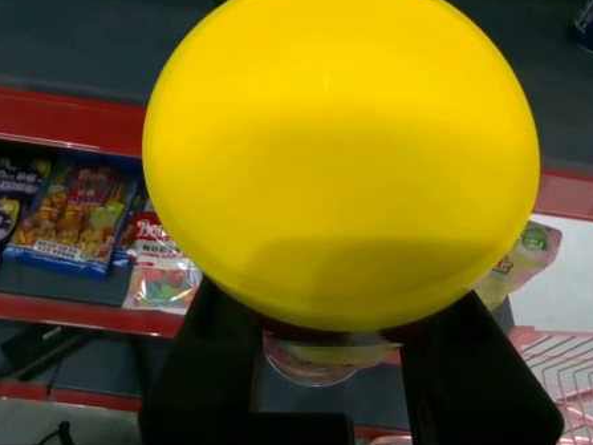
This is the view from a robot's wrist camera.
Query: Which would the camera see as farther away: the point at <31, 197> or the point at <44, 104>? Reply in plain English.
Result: The point at <31, 197> is deeper.
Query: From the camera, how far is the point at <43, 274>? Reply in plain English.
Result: I'd say 67.5 cm.
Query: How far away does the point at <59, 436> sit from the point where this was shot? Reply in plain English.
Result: Looks like 96.8 cm.
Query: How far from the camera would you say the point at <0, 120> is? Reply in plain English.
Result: About 34.3 cm.
